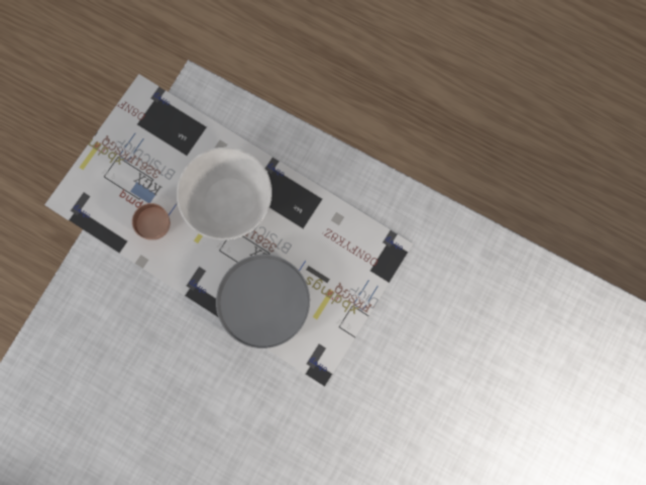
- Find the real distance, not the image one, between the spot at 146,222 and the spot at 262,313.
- around 218 mm
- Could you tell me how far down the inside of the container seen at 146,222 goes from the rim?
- around 16 mm
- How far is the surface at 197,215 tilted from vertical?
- around 33 degrees
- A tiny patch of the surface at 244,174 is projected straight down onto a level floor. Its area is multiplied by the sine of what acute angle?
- around 36 degrees
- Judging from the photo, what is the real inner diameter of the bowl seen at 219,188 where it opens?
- around 128 mm
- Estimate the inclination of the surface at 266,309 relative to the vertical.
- around 90 degrees
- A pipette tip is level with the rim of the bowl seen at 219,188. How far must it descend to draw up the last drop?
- around 54 mm
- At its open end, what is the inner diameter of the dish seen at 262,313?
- around 130 mm
